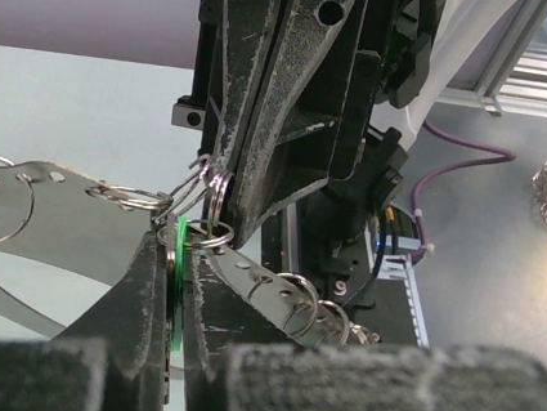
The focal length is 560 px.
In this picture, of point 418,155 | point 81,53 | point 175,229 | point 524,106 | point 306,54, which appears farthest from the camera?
point 524,106

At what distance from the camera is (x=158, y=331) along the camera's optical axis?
0.084 m

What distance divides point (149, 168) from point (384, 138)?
0.893 feet

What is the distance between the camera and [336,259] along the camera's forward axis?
576 millimetres

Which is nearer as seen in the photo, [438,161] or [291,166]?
[291,166]

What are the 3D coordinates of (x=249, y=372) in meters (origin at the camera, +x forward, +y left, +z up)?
(0.036, 0.002, -0.011)

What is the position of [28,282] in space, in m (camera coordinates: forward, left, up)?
(0.496, 0.230, -0.073)

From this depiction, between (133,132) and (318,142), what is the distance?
488 millimetres

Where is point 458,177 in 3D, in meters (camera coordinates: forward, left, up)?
(0.719, -0.221, 0.036)

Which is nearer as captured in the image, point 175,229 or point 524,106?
point 175,229

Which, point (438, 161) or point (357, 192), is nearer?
point (357, 192)

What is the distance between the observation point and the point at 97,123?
0.653 m

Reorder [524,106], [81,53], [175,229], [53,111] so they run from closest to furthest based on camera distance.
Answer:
[175,229], [53,111], [81,53], [524,106]

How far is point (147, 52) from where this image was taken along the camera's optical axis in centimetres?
80.0

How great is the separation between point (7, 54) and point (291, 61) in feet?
2.194

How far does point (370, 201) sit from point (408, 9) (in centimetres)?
23.8

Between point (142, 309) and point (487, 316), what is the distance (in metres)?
0.552

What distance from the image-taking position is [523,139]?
79.8 cm

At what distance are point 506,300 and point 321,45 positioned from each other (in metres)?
0.502

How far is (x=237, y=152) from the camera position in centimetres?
15.8

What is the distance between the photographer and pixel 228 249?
153 millimetres

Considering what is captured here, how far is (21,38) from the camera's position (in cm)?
77.1

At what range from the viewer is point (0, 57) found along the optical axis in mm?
699
